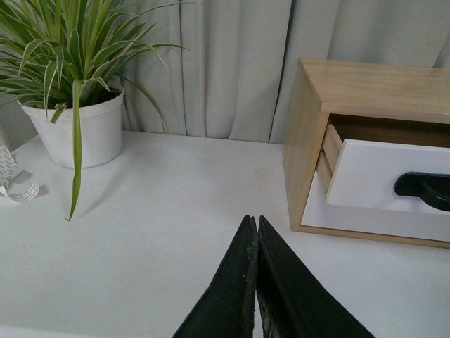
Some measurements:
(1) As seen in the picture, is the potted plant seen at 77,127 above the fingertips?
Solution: Yes
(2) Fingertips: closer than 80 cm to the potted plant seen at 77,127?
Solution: Yes
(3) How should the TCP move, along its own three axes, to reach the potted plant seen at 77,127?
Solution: 23.7 cm left / 8.6 cm down / 33.5 cm forward
